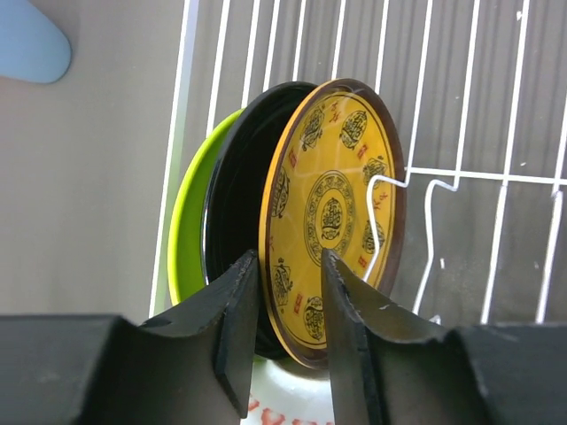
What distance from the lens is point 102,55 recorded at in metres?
0.32

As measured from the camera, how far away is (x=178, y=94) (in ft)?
1.00

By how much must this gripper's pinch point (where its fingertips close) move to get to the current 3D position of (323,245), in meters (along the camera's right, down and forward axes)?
(0.018, -0.002, 0.035)

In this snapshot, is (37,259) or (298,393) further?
(37,259)

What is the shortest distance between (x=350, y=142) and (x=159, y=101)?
0.655ft

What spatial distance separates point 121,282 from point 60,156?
13.8cm

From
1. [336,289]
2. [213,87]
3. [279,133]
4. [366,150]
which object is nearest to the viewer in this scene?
[336,289]

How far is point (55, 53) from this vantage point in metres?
0.31

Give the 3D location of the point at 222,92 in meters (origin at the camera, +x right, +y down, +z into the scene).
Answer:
(-0.056, -0.103, 0.295)

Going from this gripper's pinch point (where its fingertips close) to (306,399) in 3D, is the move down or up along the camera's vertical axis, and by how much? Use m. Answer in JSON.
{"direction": "down", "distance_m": 0.071}

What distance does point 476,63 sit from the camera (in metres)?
0.25

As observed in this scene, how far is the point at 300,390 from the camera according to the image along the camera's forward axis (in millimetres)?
168

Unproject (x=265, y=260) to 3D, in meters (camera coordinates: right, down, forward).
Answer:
(-0.008, 0.018, 0.130)

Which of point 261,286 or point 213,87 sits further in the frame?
point 213,87

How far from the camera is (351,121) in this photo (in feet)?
0.62

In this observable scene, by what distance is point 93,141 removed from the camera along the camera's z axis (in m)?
0.32

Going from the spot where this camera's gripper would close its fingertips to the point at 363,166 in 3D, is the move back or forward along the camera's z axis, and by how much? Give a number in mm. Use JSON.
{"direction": "forward", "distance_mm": 57}

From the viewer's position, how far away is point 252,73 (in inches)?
11.38

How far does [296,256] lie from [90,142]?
0.868 feet

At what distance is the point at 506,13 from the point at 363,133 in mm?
157

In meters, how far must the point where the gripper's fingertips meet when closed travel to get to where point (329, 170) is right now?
0.06

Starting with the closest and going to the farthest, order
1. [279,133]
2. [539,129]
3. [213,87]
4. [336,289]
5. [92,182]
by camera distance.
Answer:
[336,289] → [279,133] → [539,129] → [213,87] → [92,182]

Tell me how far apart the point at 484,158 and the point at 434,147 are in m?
0.04

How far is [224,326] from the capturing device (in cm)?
7.1

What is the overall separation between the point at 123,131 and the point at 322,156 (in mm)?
224

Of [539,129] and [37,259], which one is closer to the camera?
[539,129]

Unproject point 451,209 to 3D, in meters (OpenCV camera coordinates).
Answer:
(0.120, -0.003, 0.253)
